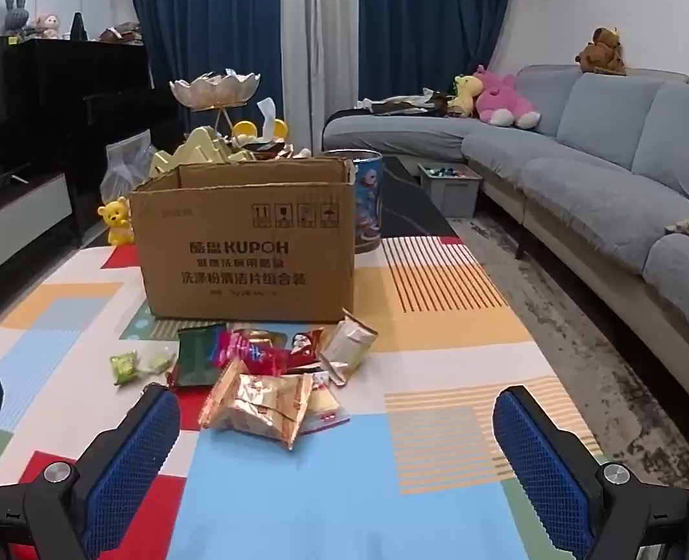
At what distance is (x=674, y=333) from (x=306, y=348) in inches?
32.38

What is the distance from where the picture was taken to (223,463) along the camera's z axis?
0.877 ft

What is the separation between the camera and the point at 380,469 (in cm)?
26.6

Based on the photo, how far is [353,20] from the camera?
95.56 inches

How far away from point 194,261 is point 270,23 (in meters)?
2.665

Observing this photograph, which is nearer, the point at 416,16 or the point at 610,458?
the point at 610,458

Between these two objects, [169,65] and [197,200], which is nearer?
[197,200]

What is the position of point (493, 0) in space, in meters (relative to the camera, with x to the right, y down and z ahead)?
(1.149, -2.106, 2.335)

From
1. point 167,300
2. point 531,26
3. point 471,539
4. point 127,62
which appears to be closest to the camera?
point 471,539

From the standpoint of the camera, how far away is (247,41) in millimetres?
2388

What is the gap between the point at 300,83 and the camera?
2.575 meters

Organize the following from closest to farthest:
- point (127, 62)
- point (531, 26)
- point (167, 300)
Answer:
1. point (167, 300)
2. point (127, 62)
3. point (531, 26)

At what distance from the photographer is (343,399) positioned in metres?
0.333

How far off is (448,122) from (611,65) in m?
1.048

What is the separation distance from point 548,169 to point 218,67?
91.27 inches

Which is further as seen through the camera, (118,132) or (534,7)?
(534,7)

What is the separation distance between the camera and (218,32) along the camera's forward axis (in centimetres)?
232.4

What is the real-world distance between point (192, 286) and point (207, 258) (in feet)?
0.135

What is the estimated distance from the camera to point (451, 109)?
238.8 cm

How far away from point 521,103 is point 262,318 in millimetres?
2402

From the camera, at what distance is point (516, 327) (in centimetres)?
42.3

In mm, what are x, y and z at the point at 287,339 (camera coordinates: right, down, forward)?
(-59, 62, 407)

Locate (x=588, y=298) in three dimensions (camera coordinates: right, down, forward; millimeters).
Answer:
(853, 69, 1211)
